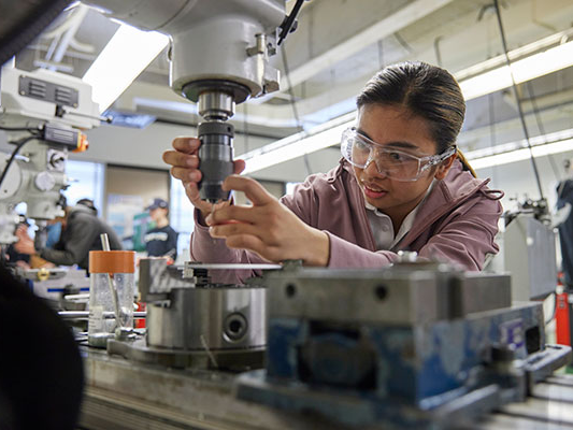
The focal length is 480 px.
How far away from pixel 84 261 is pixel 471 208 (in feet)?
9.21

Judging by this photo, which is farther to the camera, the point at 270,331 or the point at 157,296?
the point at 157,296

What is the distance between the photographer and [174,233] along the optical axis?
18.8ft

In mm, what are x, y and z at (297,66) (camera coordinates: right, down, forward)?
(119, -1639, 5335)

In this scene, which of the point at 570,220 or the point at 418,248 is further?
the point at 570,220

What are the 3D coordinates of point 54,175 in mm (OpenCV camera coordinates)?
(-853, -144, 1789)

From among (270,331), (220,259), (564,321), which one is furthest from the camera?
(564,321)

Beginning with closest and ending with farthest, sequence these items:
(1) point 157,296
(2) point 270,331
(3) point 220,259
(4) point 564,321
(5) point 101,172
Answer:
(2) point 270,331 → (1) point 157,296 → (3) point 220,259 → (4) point 564,321 → (5) point 101,172

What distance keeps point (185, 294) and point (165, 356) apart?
8 centimetres

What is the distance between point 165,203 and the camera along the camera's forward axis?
591cm

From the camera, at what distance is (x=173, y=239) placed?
5.69 meters

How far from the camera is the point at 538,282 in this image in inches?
85.7

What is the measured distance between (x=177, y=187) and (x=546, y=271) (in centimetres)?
600

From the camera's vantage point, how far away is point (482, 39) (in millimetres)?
4583

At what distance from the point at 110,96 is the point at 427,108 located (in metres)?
1.29

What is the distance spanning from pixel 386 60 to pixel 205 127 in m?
5.19

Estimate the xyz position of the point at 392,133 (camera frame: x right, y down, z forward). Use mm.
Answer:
(248, -189, 1128)

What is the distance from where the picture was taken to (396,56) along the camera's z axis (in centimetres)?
532

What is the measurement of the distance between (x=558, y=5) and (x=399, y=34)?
138 centimetres

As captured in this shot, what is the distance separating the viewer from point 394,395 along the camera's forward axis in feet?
1.37

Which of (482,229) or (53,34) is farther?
(53,34)

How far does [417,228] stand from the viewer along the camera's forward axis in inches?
47.1

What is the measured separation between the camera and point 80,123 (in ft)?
6.00
